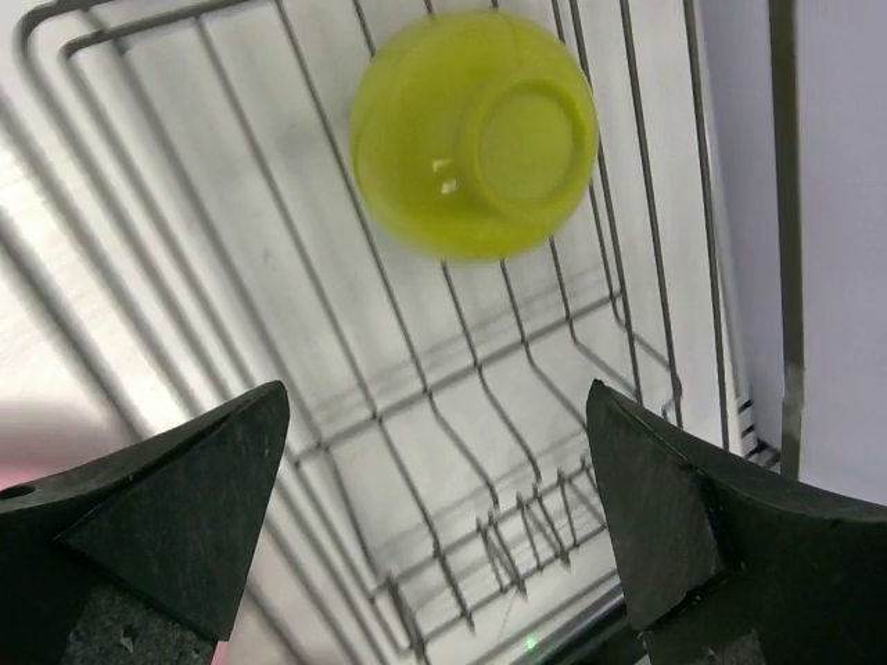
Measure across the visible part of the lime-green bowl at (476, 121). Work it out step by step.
True span ≈ 10.1 cm
Edges: (351, 135), (598, 135)
Apparent span = 598 - 351 = 247 px
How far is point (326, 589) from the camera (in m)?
0.334
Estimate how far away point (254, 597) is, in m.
0.314
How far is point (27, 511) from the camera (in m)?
0.064
